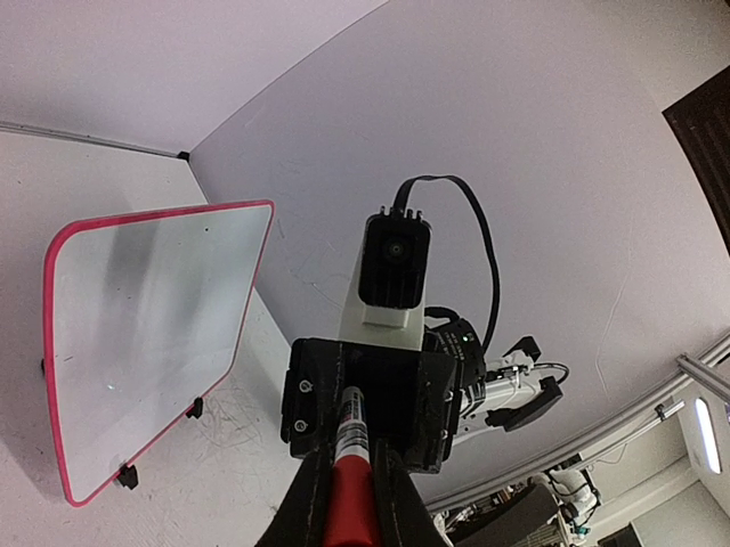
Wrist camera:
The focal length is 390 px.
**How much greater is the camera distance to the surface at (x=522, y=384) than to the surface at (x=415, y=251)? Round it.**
It's 21 cm deeper.

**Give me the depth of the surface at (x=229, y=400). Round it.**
About 57 cm from the camera.

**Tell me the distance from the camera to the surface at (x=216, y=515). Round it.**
The surface at (x=216, y=515) sits about 41 cm away.

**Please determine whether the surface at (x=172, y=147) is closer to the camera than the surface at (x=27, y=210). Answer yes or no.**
No.

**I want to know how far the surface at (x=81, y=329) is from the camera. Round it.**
Depth: 22 cm.

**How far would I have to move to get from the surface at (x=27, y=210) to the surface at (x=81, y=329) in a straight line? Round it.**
approx 33 cm

